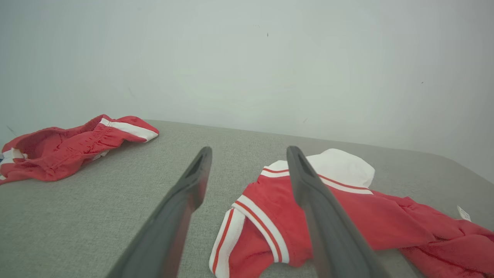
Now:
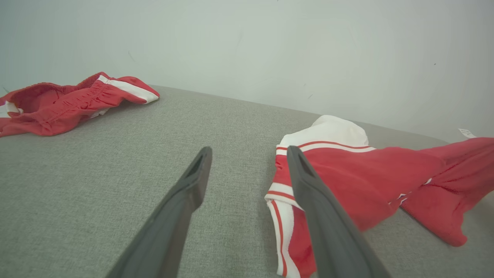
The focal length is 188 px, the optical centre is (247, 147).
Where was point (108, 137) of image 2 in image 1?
[110, 180]
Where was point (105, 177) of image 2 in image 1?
[107, 223]
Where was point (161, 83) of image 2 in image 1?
[159, 118]
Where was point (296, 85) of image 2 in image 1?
[290, 111]
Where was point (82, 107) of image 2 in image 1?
[85, 151]
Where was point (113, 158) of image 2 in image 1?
[114, 202]
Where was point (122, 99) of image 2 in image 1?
[123, 140]
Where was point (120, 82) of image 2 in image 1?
[121, 124]
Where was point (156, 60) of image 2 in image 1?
[155, 95]
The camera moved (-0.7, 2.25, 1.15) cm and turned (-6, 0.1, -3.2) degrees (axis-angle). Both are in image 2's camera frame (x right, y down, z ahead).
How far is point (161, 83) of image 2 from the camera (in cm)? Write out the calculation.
Match in image 1: (159, 118)
Lens distortion: small
Corrected for the turn = (159, 118) rotated by (6, -0.1, 3.2) degrees = (159, 92)
Disparity in y = 92 - 83 = 9 px, too small to triangulate
Estimated depth ≈ 62.5 cm
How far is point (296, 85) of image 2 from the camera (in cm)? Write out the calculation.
Match in image 1: (290, 111)
Lens distortion: small
Corrected for the turn = (290, 111) rotated by (6, -0.1, 3.2) degrees = (293, 93)
Disparity in y = 93 - 85 = 8 px, too small to triangulate
Estimated depth ≈ 63.3 cm
